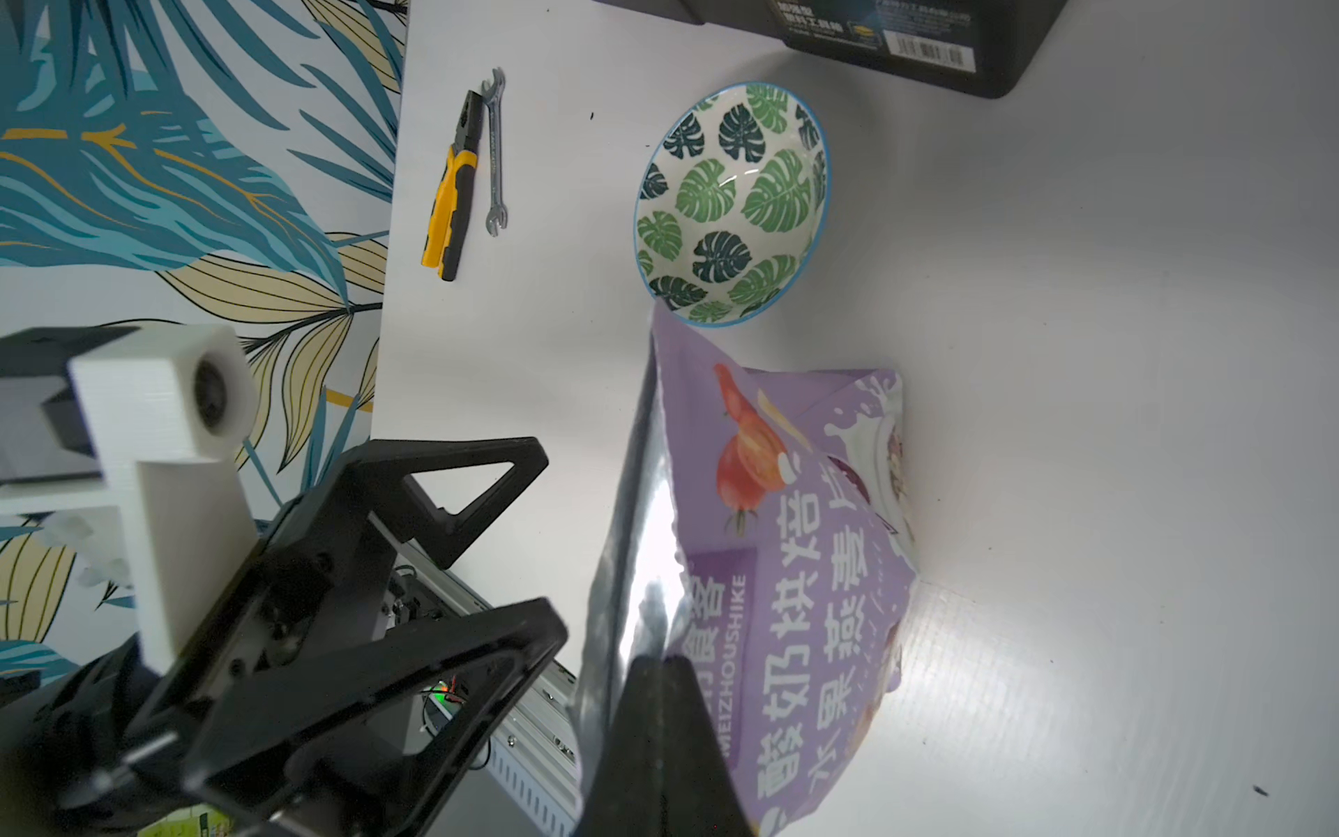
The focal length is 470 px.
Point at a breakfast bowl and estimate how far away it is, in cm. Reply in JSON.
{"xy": [732, 202], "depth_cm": 30.7}
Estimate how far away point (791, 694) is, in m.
0.12
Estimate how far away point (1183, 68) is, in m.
0.20
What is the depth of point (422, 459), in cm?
20.7
